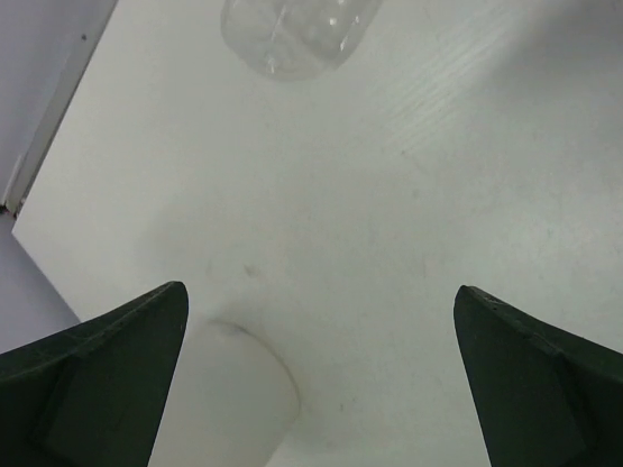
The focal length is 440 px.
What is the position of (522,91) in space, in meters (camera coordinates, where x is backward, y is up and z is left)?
(-0.238, 0.078, -0.116)

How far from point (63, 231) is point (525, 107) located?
628 mm

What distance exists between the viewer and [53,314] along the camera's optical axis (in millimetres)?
778

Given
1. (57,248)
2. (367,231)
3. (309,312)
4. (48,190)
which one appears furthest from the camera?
(57,248)

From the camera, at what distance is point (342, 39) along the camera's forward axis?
28.2 centimetres

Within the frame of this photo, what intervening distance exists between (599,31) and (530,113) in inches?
1.92

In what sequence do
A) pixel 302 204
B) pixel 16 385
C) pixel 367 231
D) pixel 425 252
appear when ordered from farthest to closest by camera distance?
pixel 302 204, pixel 367 231, pixel 425 252, pixel 16 385

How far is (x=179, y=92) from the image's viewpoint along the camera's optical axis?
1.271ft

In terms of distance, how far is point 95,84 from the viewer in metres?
0.448

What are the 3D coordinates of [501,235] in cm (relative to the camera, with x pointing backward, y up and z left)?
(-28.2, -0.1, -12.3)

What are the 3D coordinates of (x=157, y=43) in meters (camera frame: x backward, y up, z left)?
(-0.375, 0.160, 0.129)

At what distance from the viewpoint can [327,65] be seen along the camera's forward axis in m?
0.297

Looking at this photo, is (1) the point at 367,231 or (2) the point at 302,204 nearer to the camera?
(1) the point at 367,231

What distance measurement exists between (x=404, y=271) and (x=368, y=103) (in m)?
0.128

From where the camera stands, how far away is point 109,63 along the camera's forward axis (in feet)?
1.383

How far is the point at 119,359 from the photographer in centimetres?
10.4

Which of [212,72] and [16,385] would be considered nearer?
[16,385]

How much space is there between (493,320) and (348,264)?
0.255 m

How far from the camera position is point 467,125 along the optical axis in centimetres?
26.3

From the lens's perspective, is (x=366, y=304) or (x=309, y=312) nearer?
(x=366, y=304)

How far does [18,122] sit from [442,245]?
0.515 metres

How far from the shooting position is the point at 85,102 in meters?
0.472

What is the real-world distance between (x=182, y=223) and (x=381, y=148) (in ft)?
0.838
